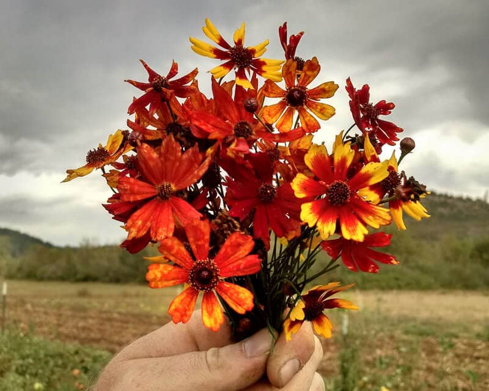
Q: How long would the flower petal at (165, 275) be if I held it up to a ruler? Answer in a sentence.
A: The span of the flower petal at (165, 275) along its longest direction is 1.8 centimetres.
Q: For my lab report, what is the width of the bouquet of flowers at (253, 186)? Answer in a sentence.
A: The estimated width of the bouquet of flowers at (253, 186) is 14.0 centimetres.
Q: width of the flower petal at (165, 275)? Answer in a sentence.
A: The real-world width of the flower petal at (165, 275) is close to 1.0 centimetres.
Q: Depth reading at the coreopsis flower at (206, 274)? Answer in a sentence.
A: From the lens, the coreopsis flower at (206, 274) is about 31.5 centimetres away.
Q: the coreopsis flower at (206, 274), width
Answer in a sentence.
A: The real width of the coreopsis flower at (206, 274) is roughly 4.9 centimetres.
